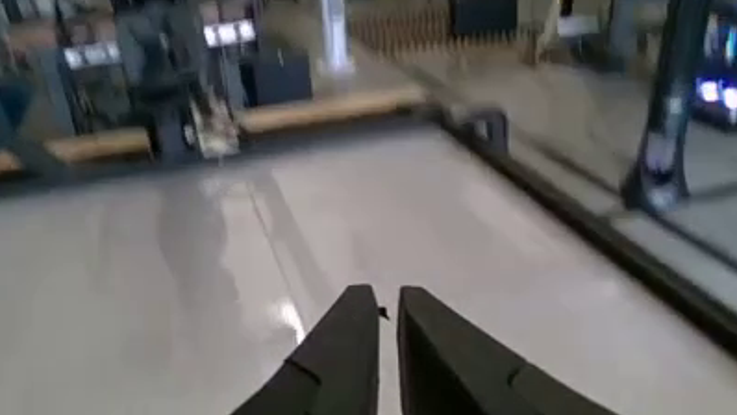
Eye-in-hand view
sensor-to-pixel <156, 197> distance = 0.673 m
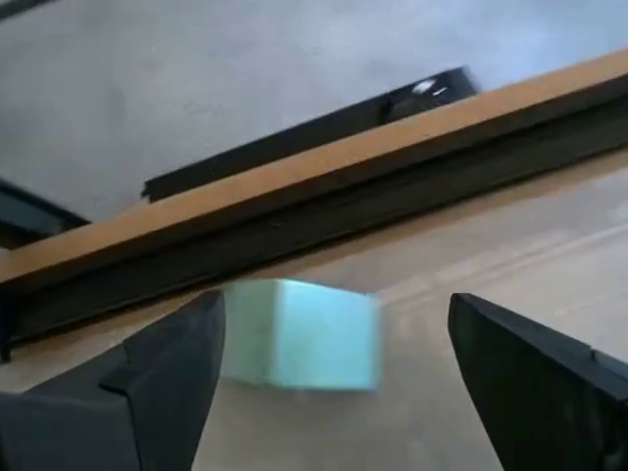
sensor-to-pixel <505, 339> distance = 0.082 m
